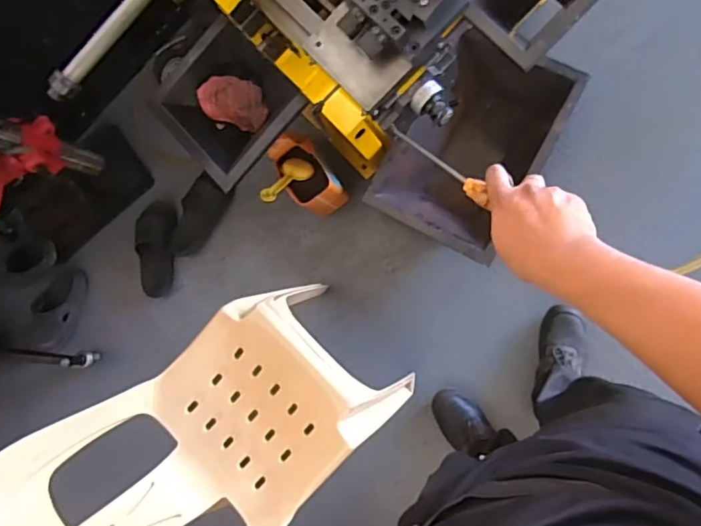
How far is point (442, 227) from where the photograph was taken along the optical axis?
1315mm

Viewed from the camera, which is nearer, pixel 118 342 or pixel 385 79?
pixel 385 79

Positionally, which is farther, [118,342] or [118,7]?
[118,342]

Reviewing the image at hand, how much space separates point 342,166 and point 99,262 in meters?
0.753

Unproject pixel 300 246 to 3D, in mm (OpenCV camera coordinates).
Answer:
(-134, -44, 1448)

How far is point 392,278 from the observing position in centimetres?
141.5

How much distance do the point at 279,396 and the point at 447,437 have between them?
1.611ft

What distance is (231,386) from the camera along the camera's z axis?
1.040 m

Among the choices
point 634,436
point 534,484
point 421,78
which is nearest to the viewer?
point 534,484

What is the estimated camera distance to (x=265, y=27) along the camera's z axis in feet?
3.032

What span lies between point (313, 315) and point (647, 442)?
3.260 feet

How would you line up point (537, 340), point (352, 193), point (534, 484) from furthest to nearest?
point (352, 193), point (537, 340), point (534, 484)

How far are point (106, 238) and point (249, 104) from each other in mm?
638

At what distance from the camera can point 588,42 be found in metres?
1.266

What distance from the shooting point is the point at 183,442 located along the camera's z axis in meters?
1.032

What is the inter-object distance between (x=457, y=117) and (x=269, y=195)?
0.530 metres

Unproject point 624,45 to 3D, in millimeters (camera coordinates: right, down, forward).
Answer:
(669, -532, 1265)

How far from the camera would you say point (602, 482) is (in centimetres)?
40.2

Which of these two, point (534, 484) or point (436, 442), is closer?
point (534, 484)

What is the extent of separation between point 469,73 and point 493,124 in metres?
0.139

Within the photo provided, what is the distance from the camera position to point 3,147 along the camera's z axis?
1.217 m

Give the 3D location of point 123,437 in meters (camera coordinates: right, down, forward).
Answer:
(-0.407, 0.313, 0.975)

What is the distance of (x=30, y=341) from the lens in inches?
61.25
